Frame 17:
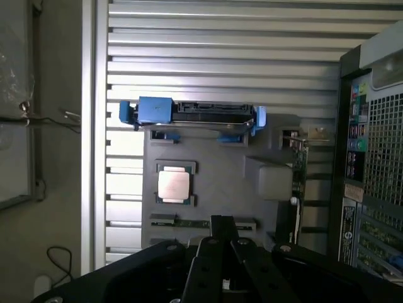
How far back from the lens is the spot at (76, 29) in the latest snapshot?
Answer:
approx. 1.185 m
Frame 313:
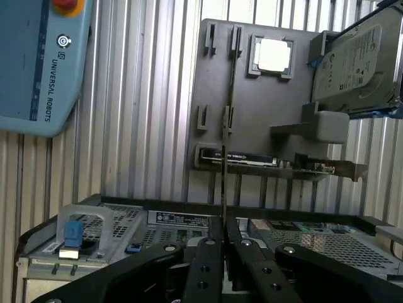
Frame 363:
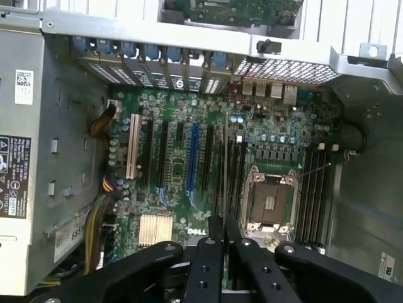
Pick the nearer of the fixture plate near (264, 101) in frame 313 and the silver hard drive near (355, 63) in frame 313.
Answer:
the silver hard drive
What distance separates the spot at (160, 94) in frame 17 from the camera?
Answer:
approx. 0.357 m
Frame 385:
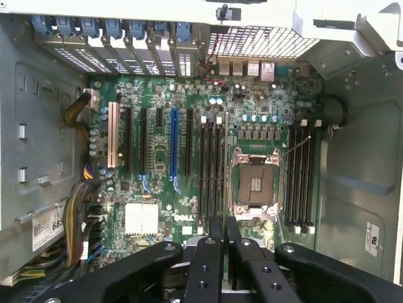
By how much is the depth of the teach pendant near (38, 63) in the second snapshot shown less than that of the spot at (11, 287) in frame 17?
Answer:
0.991 m
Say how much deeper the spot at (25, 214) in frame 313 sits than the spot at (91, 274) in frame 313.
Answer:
approx. 0.273 m
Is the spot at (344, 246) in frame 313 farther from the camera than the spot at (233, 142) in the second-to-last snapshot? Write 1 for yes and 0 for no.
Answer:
0
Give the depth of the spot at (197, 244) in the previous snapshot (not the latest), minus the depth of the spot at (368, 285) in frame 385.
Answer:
0.034 m
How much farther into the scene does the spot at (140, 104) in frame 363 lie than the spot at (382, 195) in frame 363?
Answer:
approx. 0.062 m
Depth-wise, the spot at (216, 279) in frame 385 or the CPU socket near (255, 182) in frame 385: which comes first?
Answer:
the spot at (216, 279) in frame 385
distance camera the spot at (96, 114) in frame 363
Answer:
approx. 0.313 m
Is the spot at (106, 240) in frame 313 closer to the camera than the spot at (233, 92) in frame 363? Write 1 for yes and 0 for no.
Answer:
1
